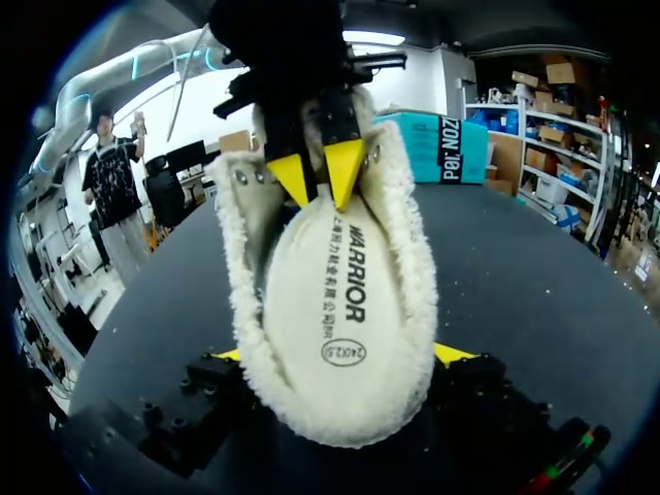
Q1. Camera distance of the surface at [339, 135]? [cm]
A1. 9.7 cm.

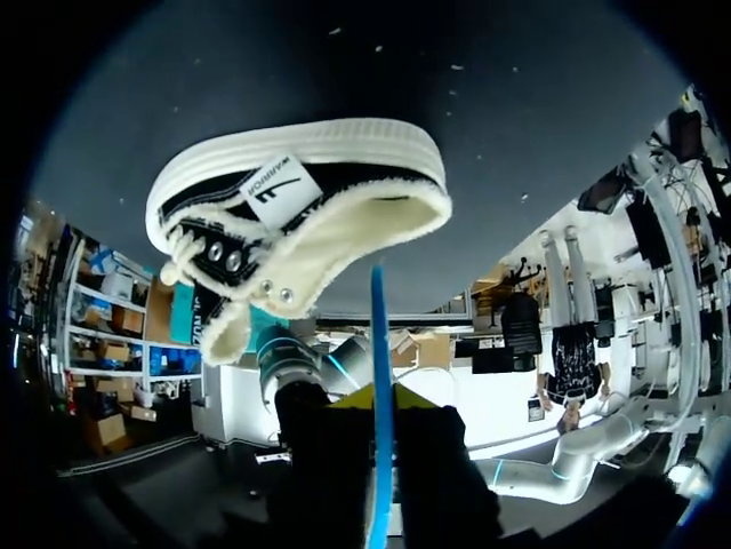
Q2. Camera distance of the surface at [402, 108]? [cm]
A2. 10.6 cm.

